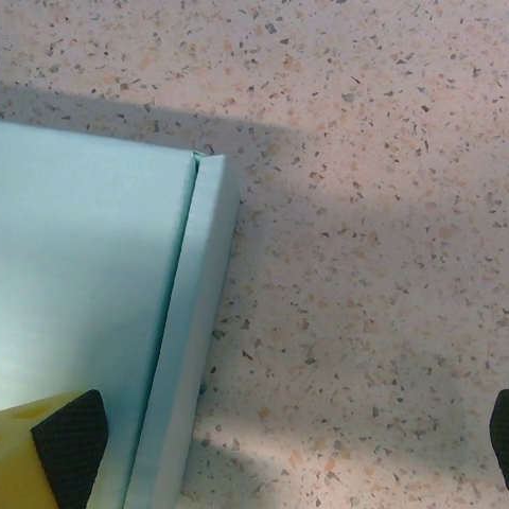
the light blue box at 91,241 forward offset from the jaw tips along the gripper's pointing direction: 2.5 cm
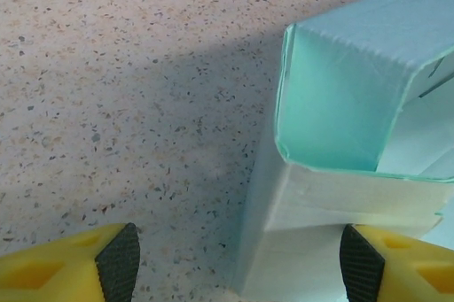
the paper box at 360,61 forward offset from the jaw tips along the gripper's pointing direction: 1.5 cm
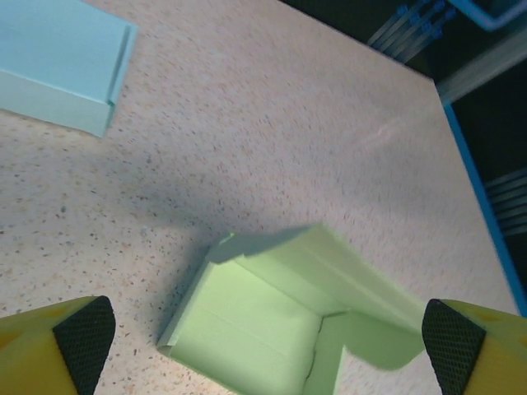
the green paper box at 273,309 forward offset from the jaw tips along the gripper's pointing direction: 16.4 cm
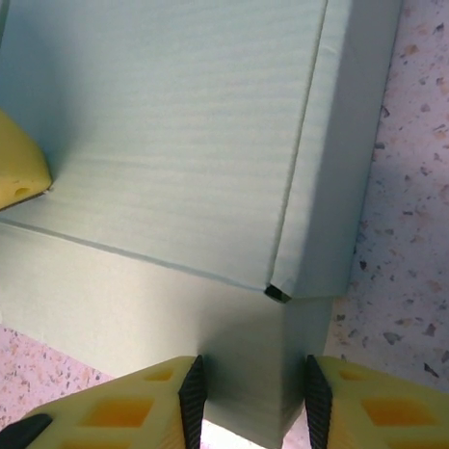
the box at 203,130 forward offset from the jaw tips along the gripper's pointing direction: 2.9 cm
